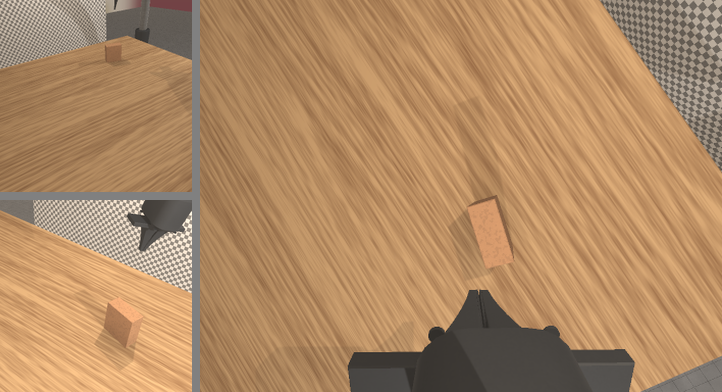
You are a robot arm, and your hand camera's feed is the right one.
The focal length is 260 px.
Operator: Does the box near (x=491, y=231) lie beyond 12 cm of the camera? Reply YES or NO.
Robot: YES
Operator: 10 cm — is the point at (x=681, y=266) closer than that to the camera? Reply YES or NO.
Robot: NO
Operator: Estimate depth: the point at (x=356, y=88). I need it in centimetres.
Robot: about 34.7 cm
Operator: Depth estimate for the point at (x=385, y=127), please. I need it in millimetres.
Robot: about 343 mm
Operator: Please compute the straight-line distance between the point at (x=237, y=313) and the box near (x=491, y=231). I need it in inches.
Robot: about 16.9 in
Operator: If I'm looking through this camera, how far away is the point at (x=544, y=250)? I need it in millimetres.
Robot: about 317 mm
